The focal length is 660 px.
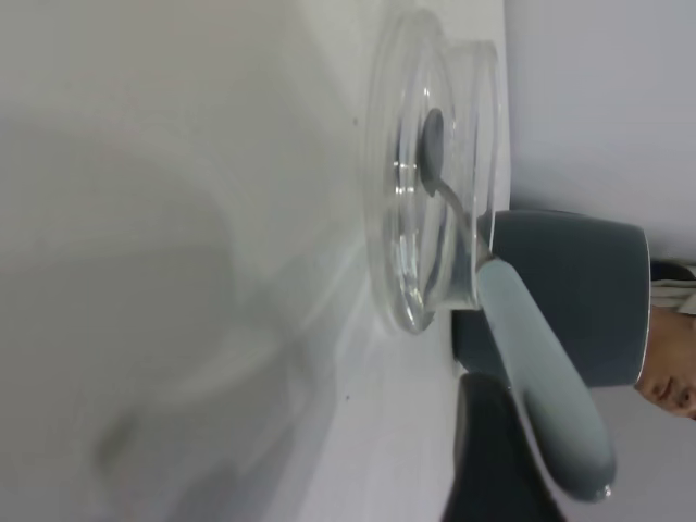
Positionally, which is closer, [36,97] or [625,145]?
[36,97]

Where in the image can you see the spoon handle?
(533, 369)

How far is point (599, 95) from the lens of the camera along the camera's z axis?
30.63 inches

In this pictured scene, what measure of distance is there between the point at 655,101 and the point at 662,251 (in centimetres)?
51.8

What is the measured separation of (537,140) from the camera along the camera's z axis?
88.4cm

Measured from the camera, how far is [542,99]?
79.4 centimetres

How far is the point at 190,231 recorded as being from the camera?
79 millimetres

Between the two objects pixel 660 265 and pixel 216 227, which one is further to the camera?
pixel 660 265

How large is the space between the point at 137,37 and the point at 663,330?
1.278 meters

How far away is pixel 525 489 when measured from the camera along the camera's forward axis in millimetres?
89

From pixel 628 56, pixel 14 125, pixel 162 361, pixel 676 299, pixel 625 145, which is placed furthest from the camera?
pixel 676 299

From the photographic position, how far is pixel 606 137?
0.866 m

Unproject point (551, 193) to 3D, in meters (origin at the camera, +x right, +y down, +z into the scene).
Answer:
(0.301, -0.116, 1.025)

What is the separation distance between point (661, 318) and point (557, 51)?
67.8 cm

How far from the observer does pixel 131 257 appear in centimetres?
6.9

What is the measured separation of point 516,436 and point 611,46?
2.263 feet

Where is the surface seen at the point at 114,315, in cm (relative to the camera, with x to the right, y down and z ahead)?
(-2.4, 0.5, 6.7)

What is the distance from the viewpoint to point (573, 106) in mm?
804
